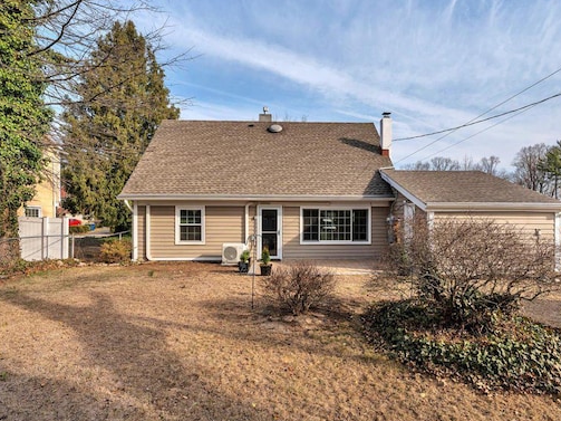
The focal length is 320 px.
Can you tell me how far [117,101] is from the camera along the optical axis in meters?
8.59

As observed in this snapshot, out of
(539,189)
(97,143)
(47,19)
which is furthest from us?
(539,189)

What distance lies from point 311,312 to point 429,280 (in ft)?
7.25

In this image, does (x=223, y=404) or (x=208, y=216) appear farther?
(x=208, y=216)

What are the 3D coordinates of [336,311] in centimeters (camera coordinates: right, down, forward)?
(107, 191, 608)

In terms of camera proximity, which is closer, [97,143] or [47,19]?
[47,19]

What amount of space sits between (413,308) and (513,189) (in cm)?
783

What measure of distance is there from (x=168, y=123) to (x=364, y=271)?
1136 centimetres

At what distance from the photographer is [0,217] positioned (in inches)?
385

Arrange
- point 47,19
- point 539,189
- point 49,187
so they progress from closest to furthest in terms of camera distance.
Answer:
point 47,19 → point 49,187 → point 539,189

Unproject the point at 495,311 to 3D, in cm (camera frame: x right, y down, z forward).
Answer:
(304, 142, 444)

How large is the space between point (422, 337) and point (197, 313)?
12.6ft

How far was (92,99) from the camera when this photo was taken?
8566 mm

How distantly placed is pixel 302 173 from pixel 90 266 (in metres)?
8.11

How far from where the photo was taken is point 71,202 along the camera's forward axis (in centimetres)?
1617

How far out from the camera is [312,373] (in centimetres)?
386

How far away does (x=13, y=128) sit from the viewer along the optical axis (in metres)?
9.11

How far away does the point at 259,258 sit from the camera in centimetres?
1200

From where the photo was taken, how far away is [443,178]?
11.5m

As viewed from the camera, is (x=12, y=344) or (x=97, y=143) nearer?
(x=12, y=344)

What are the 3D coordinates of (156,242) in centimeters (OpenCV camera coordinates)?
(-448, 118, 1188)

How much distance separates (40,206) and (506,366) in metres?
18.9

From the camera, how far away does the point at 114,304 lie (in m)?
6.58
